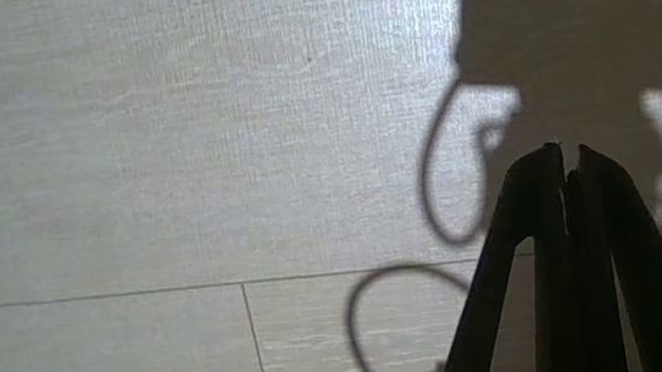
What distance is the surface at <115, 327> from the camera at, in inches?
=> It's 22.1 in away.
Now find how far the surface at <215, 17> is from the surface at <145, 120>. (in inches)
=> approx 3.1 in
Say whether the surface at <145, 120> is located less than 50 in from the camera that shot this.
=> Yes
Please report the distance between the lens and the surface at <395, 66>. (in inches)
=> About 18.4 in from the camera.
